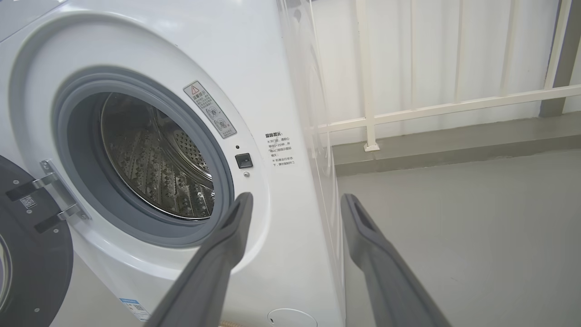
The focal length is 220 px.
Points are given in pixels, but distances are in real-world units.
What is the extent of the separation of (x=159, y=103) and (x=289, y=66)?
18.1 cm

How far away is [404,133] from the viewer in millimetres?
1095

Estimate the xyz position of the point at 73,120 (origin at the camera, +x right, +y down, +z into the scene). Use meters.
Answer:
(-0.349, -0.071, 0.345)

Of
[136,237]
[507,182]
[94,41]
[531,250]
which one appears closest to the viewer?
[94,41]

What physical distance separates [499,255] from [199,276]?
78.0 centimetres

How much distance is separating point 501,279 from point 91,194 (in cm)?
90.3

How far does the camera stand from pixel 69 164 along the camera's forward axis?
0.38 metres

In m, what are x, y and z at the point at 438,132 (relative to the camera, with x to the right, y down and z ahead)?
(0.724, -0.151, 1.053)

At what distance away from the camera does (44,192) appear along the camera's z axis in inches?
14.80

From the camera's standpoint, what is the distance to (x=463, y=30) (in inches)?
30.96

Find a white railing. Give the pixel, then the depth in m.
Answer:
[454, 106], 0.899 m

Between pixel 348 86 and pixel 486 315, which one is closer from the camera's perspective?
pixel 486 315

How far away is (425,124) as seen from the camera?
1053 millimetres

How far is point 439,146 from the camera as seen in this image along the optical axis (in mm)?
960

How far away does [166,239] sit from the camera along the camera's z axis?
427 mm

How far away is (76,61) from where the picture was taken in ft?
0.93

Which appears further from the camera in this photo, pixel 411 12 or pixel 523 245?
pixel 411 12

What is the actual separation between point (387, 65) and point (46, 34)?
1.00 m
